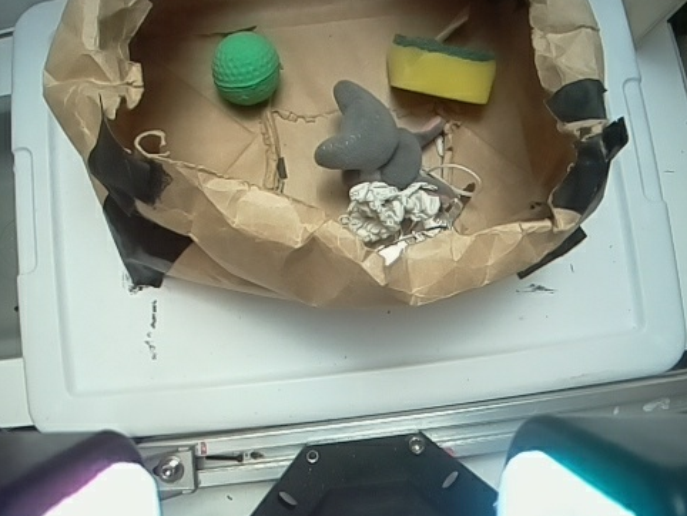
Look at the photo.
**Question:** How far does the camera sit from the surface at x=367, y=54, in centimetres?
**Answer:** 33.0cm

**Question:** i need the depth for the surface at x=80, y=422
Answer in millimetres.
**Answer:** 294mm

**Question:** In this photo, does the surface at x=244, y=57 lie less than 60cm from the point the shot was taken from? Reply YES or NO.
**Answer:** YES

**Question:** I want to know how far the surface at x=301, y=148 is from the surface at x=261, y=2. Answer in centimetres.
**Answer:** 11.0cm

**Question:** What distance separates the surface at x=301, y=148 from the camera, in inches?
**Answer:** 12.4in

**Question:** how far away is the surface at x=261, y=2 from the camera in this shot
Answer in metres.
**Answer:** 0.327m

